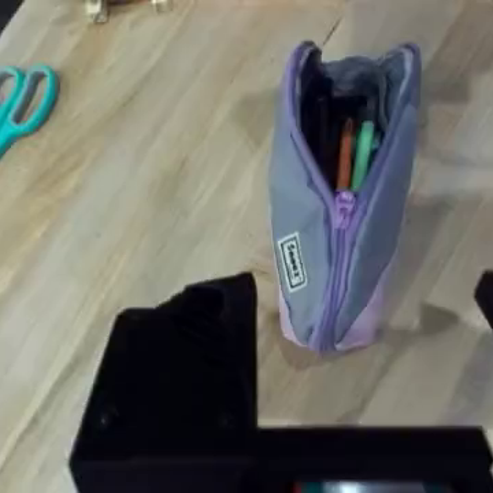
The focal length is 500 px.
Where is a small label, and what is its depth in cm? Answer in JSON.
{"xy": [289, 244], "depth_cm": 35.3}
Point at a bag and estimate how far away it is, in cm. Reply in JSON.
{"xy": [334, 223], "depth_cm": 31.1}
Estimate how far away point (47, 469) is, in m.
0.405
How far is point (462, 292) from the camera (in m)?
0.378
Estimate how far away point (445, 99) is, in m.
0.415
